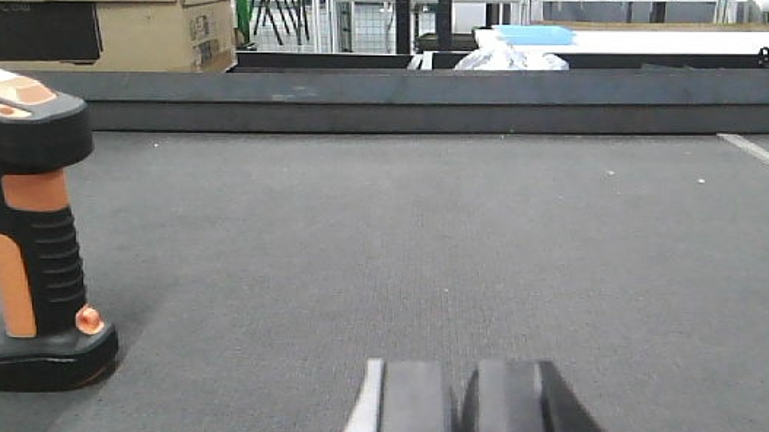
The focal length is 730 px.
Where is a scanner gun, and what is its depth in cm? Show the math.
Location: (44, 257)
Edges: (56, 91), (56, 390)
Span in pixels = 390 - 91 = 299 px
True span: about 16.2 cm
Distance = focal length * true span / span in pixels = 730 * 16.2 / 299 = 39.6 cm
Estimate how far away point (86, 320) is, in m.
0.411
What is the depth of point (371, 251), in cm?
58.3
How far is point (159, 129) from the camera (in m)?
0.939
